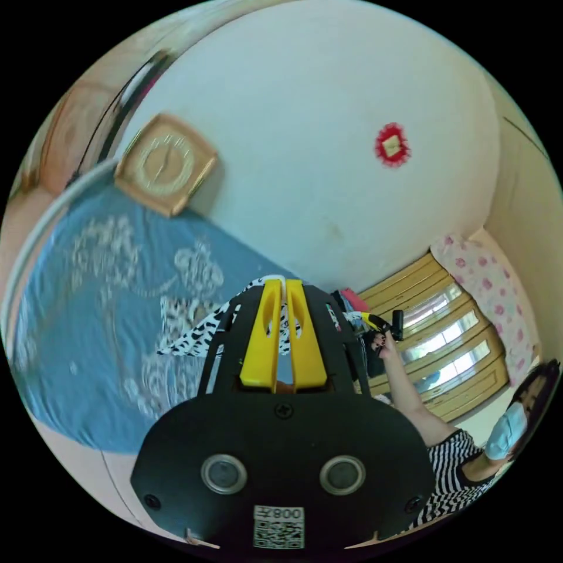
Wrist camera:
Prompt: How far off is point x=224, y=149 from whoever took this picture?
a: 124.3 cm b: 66.8 cm
Response: b: 66.8 cm

Prompt: Depth order question: does point x=395, y=248 come after point x=355, y=211 going away from the camera?
a: No b: Yes
Response: b: Yes

Prompt: Distance of point x=371, y=244 from the lens?
a: 423.7 cm b: 253.7 cm c: 151.9 cm
Response: c: 151.9 cm

